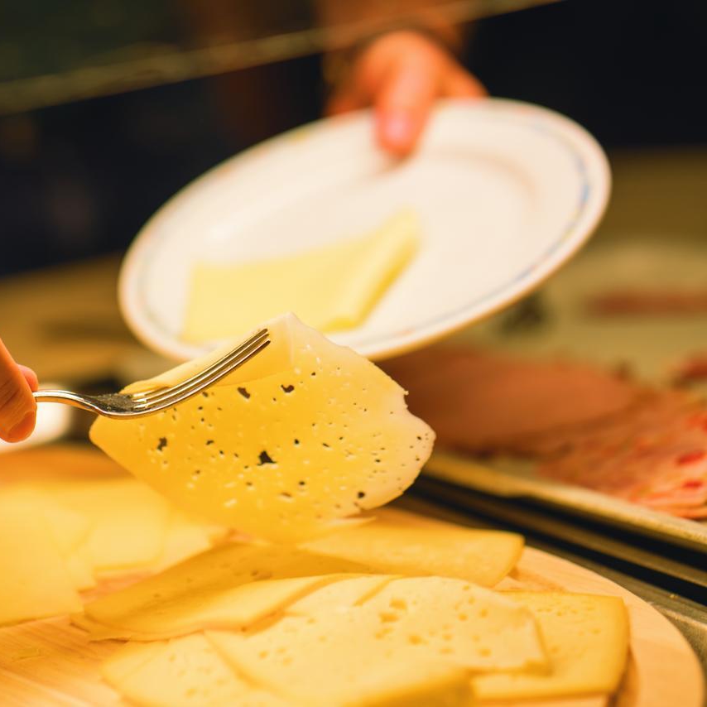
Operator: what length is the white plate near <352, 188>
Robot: Approximately 209 mm.
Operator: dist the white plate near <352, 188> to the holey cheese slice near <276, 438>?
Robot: Approximately 201 mm.
